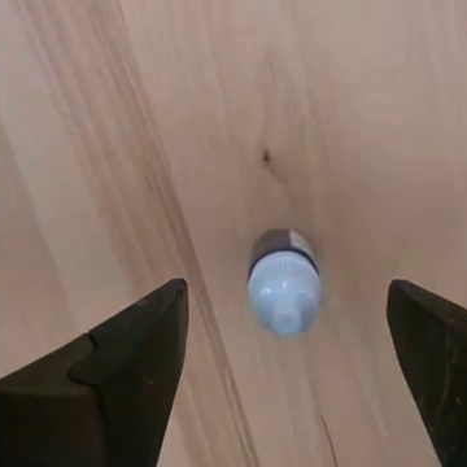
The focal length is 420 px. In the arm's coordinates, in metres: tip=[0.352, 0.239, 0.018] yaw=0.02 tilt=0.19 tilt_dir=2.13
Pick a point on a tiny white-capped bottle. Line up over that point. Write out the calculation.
Tiny white-capped bottle: at (284, 278)
Going straight down, the gripper lands at: (295, 306)
Error right in the picture ≈ -0.003 m
Error up in the picture ≈ 0.010 m
Picture right, in the arm's axes = (cos(yaw), sin(yaw)) = (cos(0.02), sin(0.02)) = (1.000, 0.020)
Picture up, in the arm's axes = (-sin(yaw), cos(yaw)) = (-0.020, 1.000)
Move = error right × picture right + error up × picture up = -0.003 × (1.000, 0.020) + 0.010 × (-0.020, 1.000) = (-0.003, 0.010) m
Target = tip + move = (0.352, 0.239) + (-0.003, 0.010) = (0.349, 0.249) m
Length of the move = √((-0.003)² + 0.010²) = 0.010 m
Lined up before moving (within 0.02 m)? 0.010 < 0.02, so yes
